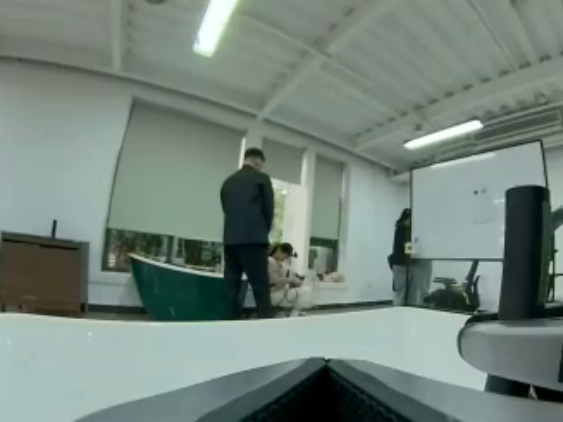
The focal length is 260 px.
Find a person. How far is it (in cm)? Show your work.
Pixel: (248, 235)
Edge pixels: (222, 232), (269, 232)
Span in the image = 269 - 222 = 47 px
Actual span ≈ 39.7 cm
Distance from the camera = focal length · actual span / span in the image = 260 · 39.7 / 47 = 219.6 cm
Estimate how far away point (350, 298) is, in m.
4.229
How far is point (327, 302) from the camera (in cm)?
394.4
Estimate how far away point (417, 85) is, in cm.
272.3
